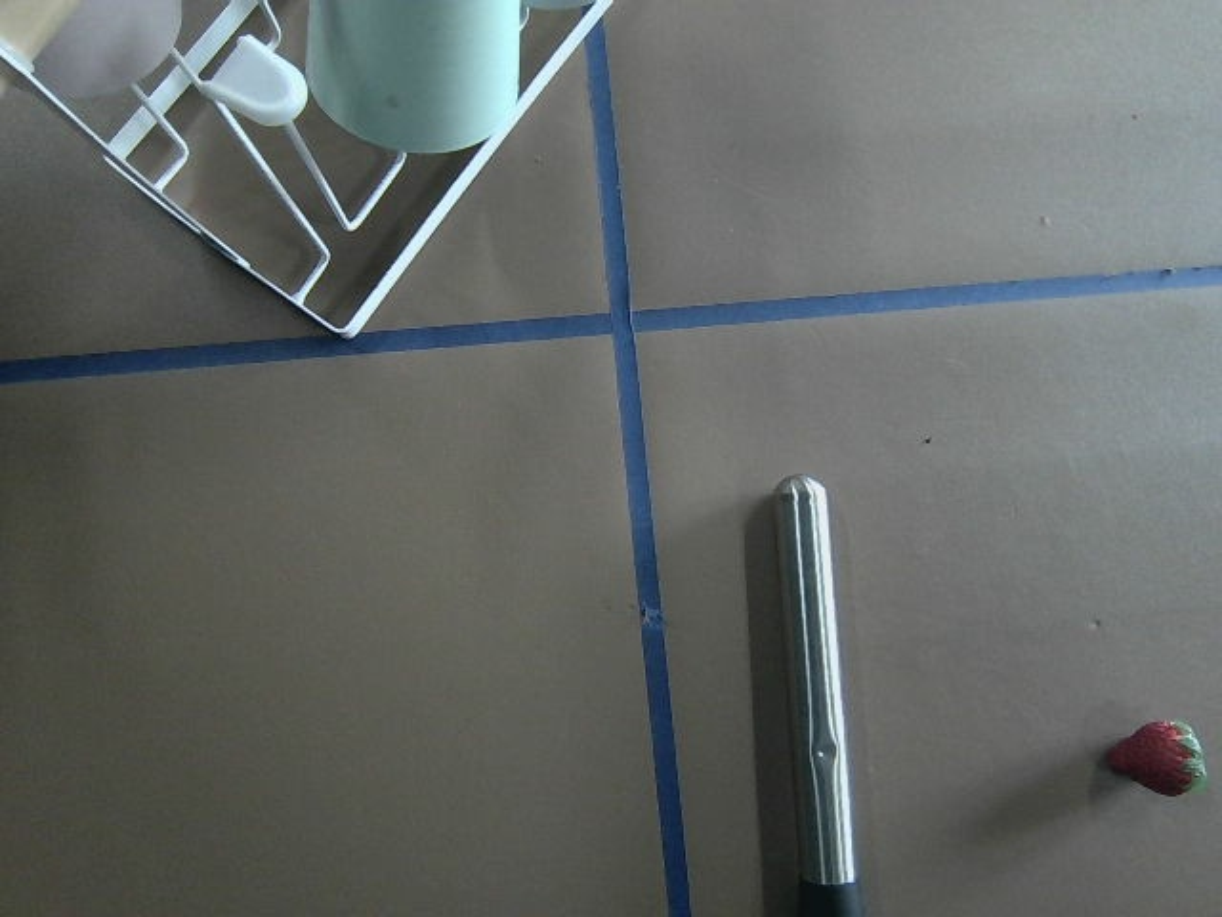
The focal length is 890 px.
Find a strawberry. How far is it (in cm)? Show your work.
Position in the image: (1159, 755)
Endpoints: (1130, 776), (1198, 742)
Apparent size = sqrt((1198 - 1130)^2 + (776 - 742)^2) = 76 px
Real size ≈ 3.2 cm
Distance = focal length * real size / apparent size = 890 * 3.2 / 76 = 37.5 cm
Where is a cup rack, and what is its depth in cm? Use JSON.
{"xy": [367, 266], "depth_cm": 39.6}
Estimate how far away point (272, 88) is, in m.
0.24
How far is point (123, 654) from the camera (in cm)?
37.8
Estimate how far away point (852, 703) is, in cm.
39.9
